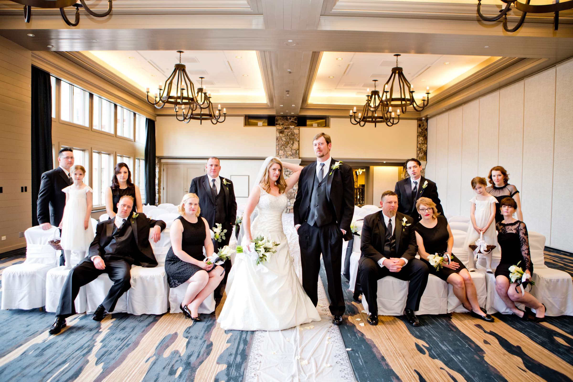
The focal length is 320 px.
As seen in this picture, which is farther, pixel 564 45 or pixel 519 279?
pixel 564 45

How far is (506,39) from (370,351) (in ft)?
18.1

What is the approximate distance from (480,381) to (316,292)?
150 centimetres

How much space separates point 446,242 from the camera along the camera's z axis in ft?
11.4

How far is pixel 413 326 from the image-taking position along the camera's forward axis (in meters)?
3.05

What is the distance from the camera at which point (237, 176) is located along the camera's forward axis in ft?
41.6

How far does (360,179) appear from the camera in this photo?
539 inches

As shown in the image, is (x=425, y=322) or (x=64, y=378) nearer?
(x=64, y=378)

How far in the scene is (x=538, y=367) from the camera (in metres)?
2.37

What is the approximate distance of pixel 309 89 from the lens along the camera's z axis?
32.1 feet

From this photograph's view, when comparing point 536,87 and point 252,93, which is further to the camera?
point 252,93

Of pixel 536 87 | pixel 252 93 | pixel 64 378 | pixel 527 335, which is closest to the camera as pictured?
pixel 64 378

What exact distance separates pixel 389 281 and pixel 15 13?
6.81 metres

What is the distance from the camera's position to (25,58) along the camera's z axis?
5949mm

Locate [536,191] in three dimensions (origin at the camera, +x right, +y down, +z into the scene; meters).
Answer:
(5.60, 0.00, 7.09)

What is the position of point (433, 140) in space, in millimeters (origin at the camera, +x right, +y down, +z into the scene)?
(5570, -1908, 11938)

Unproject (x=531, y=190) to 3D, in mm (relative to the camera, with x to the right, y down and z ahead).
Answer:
(5599, -8, 7219)

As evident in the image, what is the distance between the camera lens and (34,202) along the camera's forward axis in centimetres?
626

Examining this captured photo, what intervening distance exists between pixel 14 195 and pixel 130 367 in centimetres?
525

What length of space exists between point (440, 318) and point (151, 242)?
323cm

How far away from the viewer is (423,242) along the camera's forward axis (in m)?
3.46

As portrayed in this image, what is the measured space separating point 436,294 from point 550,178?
217 inches

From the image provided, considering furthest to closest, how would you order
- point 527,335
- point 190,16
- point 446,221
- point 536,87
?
point 536,87
point 190,16
point 446,221
point 527,335
